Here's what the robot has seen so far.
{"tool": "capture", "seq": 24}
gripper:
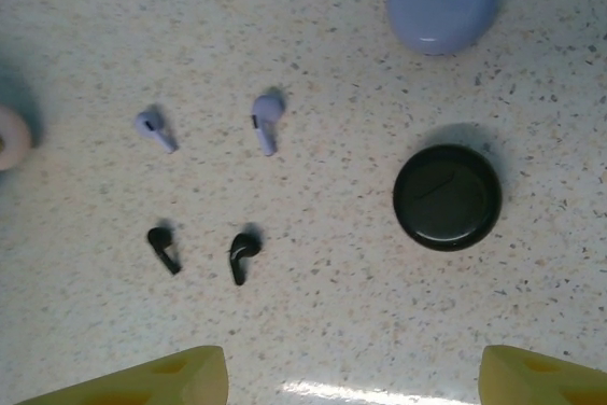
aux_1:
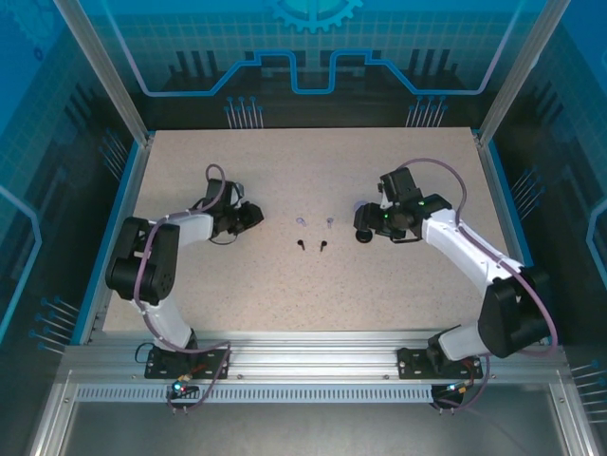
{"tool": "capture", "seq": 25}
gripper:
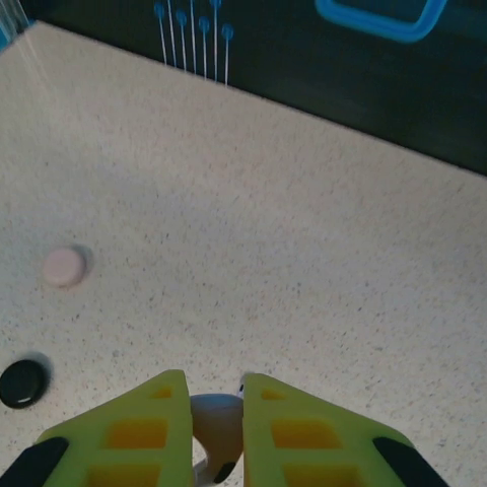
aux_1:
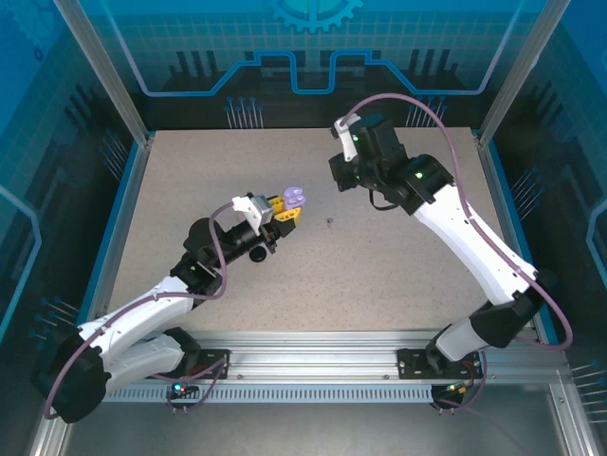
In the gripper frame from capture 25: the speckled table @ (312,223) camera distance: 49.8 cm
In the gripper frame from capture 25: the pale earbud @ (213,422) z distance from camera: 8.8 cm
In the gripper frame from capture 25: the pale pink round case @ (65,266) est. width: 4.8 cm
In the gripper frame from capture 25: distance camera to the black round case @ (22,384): 40.0 cm
